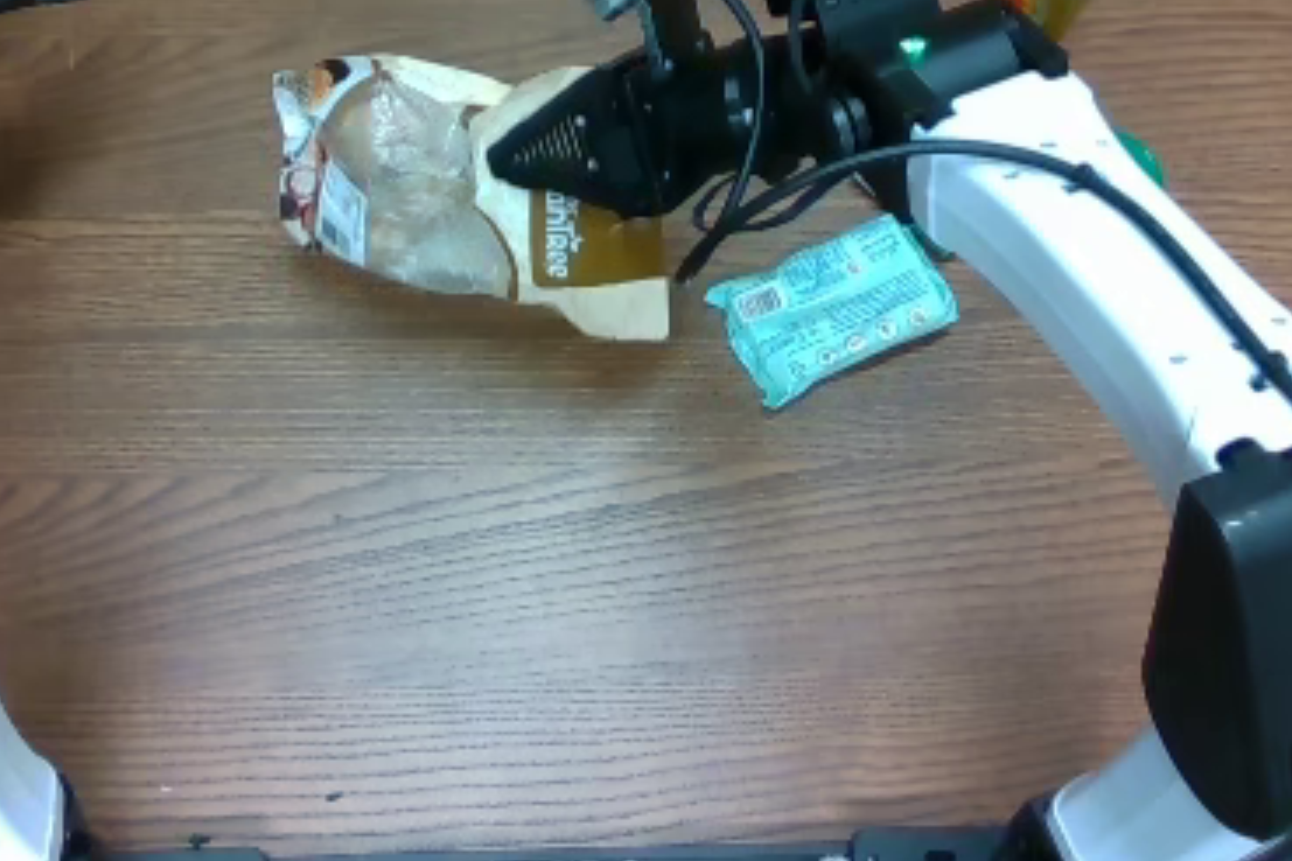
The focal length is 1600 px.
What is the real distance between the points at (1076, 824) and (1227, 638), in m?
0.251
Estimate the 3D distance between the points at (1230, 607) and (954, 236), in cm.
18.0
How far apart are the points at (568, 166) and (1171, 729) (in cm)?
38.0
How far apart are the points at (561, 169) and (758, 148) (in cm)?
10.7
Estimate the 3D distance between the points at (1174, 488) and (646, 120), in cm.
28.7
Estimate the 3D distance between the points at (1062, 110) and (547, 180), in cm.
27.0
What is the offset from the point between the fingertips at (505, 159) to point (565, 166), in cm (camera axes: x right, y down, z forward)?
2.9, 0.4, -0.7
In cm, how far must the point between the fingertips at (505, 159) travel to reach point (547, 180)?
3.0
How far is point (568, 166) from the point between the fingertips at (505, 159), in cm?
3.2
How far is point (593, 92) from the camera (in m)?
0.723
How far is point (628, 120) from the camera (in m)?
0.695
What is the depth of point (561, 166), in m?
0.783
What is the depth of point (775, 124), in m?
0.690
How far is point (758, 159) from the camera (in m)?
0.707
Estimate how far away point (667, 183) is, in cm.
70.8
